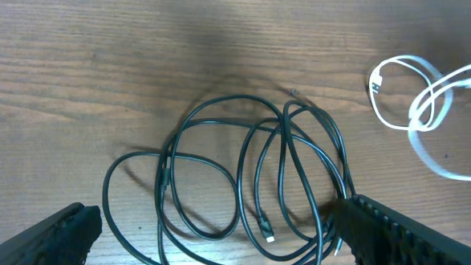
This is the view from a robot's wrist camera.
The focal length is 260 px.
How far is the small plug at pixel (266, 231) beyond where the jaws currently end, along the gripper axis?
12.7 cm.
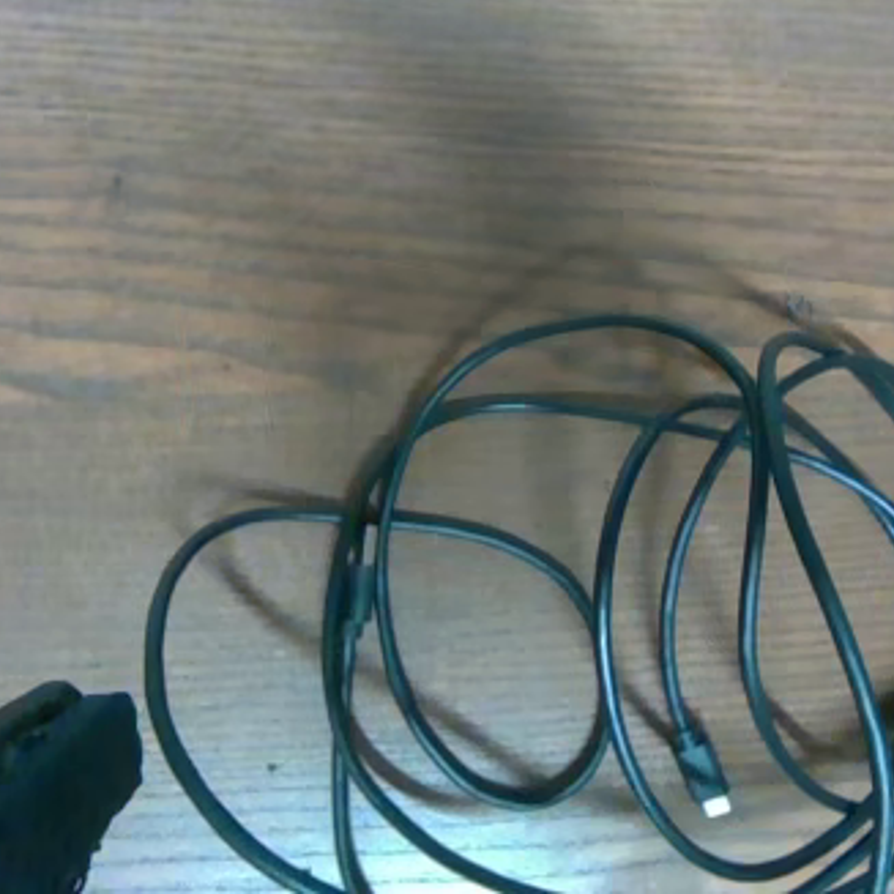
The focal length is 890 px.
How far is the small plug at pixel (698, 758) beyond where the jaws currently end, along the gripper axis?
13.1 cm.
